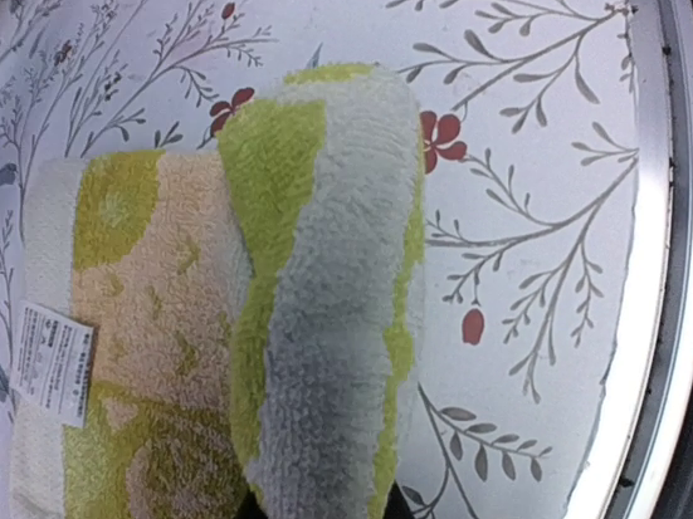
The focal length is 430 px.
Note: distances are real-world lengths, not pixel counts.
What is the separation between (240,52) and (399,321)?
10.9cm

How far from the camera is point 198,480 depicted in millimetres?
100

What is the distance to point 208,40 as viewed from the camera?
5.36 inches

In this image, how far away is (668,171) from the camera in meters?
0.108

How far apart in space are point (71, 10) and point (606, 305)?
268 mm

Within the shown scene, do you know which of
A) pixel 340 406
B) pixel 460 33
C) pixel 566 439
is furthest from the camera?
pixel 460 33

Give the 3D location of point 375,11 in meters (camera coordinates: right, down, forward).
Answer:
(0.010, -0.079, 0.121)

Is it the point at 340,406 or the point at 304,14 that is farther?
the point at 304,14

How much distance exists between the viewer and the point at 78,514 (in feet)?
0.333

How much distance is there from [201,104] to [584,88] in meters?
0.119

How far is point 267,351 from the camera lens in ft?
0.220

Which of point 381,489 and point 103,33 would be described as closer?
point 381,489

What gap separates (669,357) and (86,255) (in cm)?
17.6

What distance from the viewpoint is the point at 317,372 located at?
0.066 meters

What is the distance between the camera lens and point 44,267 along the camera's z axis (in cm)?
11.2

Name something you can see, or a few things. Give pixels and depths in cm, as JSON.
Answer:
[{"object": "metal rail", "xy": [673, 273], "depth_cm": 10.7}, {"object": "white label", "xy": [50, 355], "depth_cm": 10.6}]

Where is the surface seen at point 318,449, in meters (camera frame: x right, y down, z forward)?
(-0.004, 0.030, 0.064)

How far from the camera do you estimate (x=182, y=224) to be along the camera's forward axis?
0.108m
